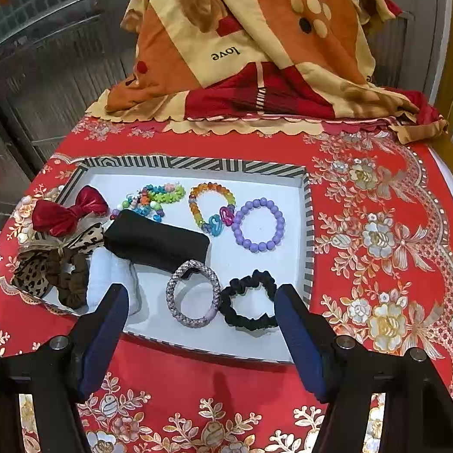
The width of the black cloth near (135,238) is 5 centimeters.
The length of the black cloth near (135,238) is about 11 centimeters.
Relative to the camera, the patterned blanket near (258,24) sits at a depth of 41 centimeters.
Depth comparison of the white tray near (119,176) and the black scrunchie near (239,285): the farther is the white tray.
